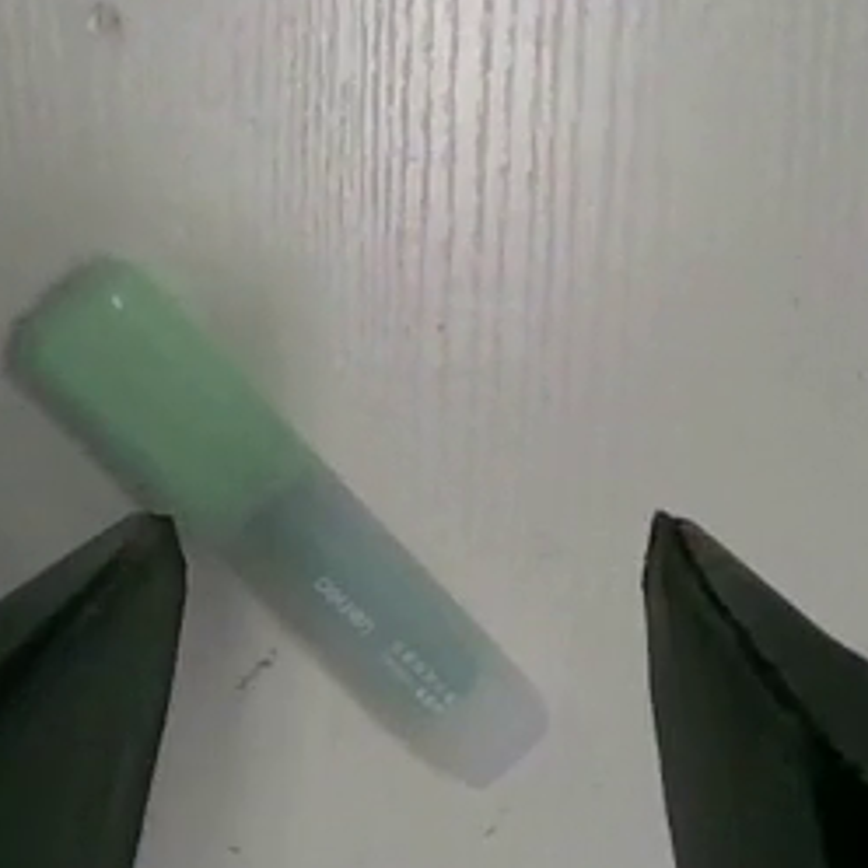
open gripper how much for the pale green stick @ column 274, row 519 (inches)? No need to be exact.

Just about 1in.

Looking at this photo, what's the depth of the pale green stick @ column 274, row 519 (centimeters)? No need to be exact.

Close to 23cm.

